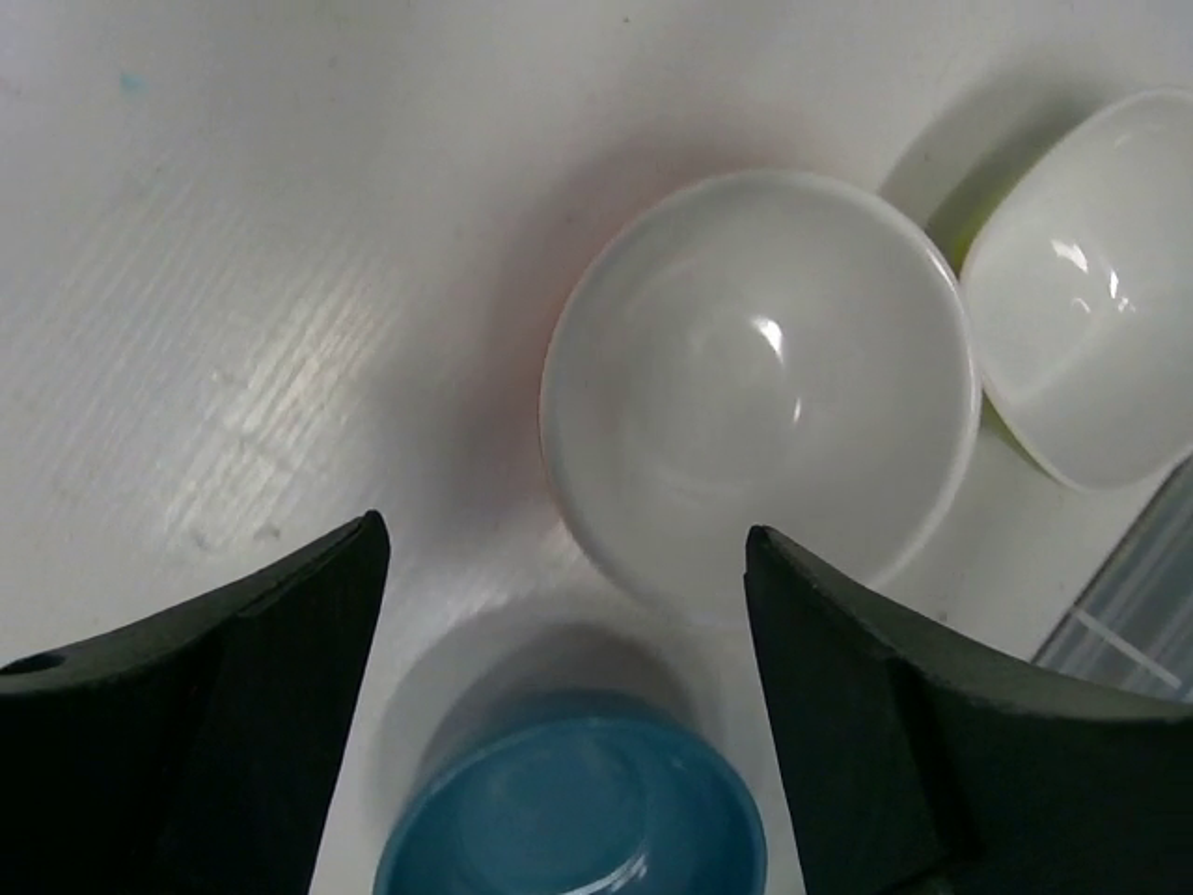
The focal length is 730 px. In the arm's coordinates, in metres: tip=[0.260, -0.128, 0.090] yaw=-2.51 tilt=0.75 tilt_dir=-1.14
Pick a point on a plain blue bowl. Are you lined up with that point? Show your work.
Plain blue bowl: at (589, 797)
Where the gripper would land if lowered vertically: (546, 502)
Gap right in the image: about 0.018 m
Gap up in the image: about -0.109 m
Image right, in the arm's axes = (cos(yaw), sin(yaw)) = (cos(-2.51), sin(-2.51)) = (-0.807, -0.590)
Image up, in the arm's axes = (-sin(yaw), cos(yaw)) = (0.590, -0.807)
Move = gap right * image right + gap up * image up = 0.018 * (-0.807, -0.590) + (-0.109) * (0.590, -0.807) = (-0.079, 0.077) m
Goal = tip + move = (0.260, -0.128) + (-0.079, 0.077) = (0.181, -0.051) m
Length of the move = sqrt((-0.079)^2 + 0.077^2) = 0.110 m
Lined up (within 0.02 m)? 0.110 >= 0.02, so no
